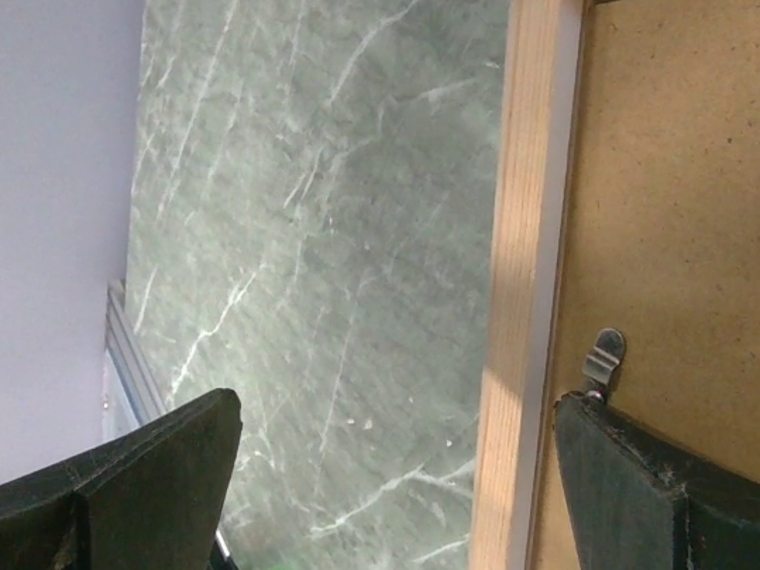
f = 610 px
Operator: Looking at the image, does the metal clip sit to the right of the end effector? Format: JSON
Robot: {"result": true}
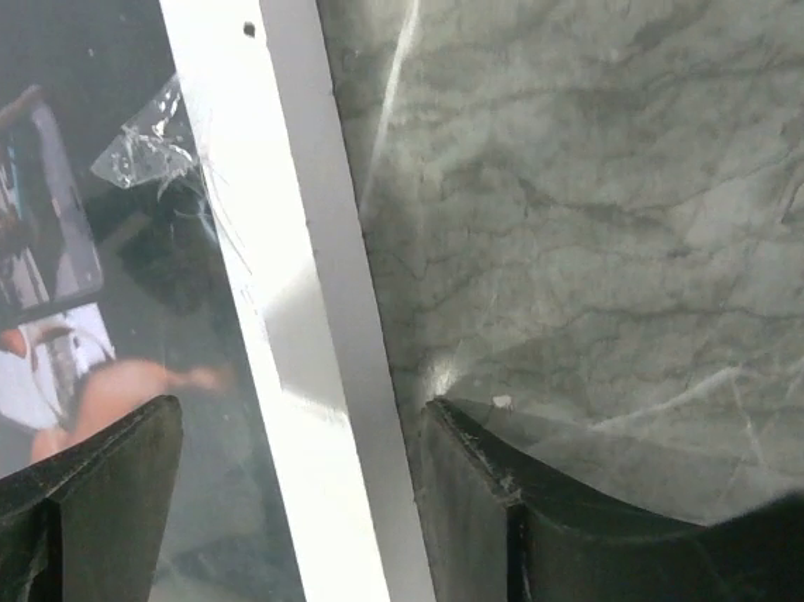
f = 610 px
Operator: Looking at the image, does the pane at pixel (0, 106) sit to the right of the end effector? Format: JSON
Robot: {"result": false}
